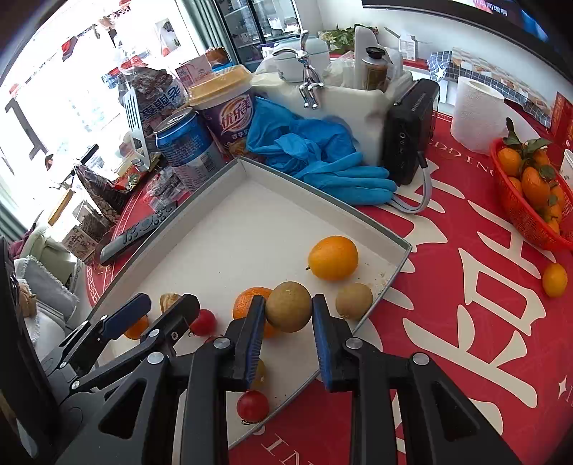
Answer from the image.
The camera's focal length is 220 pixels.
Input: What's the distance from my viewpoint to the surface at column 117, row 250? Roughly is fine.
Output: approximately 25 cm
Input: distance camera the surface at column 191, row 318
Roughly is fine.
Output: approximately 13 cm
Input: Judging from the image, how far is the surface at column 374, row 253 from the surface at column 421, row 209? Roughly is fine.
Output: approximately 6 cm
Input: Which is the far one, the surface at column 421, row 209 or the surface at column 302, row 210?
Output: the surface at column 302, row 210
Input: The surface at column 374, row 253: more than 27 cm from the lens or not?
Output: no
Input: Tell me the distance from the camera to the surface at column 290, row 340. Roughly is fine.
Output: approximately 15 cm
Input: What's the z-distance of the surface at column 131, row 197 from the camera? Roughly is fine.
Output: approximately 36 cm
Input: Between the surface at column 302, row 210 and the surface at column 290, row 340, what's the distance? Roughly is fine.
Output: approximately 12 cm
